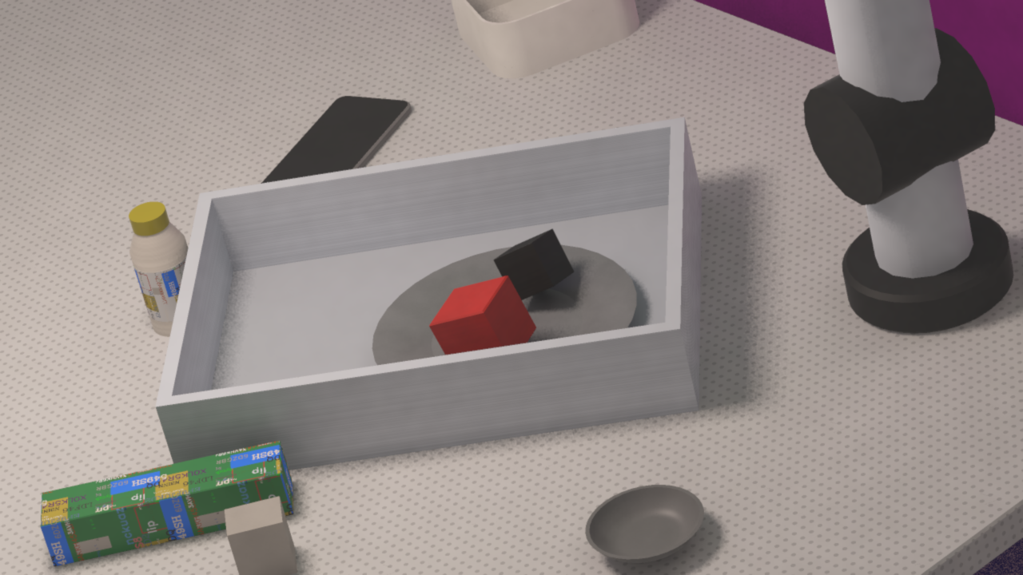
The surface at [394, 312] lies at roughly 3.17 m from the camera.
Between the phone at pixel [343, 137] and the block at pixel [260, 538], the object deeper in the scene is the phone.
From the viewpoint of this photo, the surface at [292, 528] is 2.99 m away.
